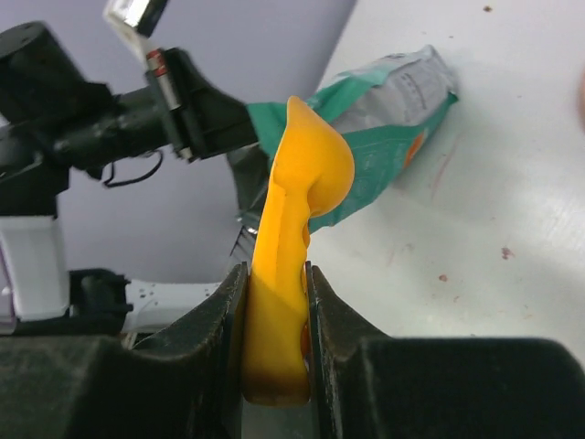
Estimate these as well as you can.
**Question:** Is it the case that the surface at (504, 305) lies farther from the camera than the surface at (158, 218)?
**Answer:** No.

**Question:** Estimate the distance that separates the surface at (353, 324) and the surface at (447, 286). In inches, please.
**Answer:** 19.0 inches.

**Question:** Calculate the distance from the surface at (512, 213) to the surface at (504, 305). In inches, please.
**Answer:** 4.7 inches.

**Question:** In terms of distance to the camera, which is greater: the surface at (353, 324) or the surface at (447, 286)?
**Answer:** The surface at (447, 286).

